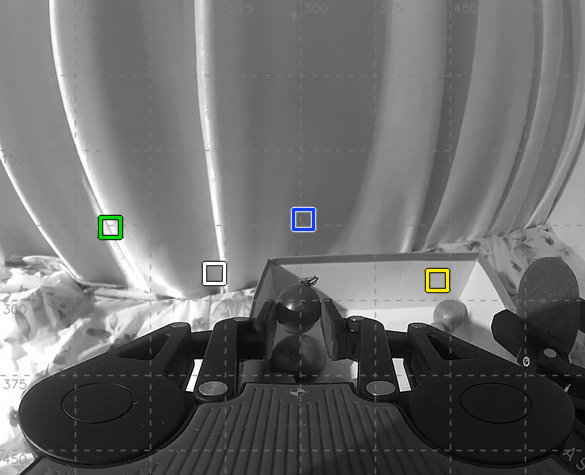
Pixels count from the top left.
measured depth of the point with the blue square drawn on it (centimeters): 39.8
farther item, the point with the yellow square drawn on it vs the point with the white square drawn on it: point with the white square drawn on it
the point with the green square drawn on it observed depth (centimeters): 33.0
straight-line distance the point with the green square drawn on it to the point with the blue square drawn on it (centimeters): 27.5
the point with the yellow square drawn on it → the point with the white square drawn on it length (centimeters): 33.1
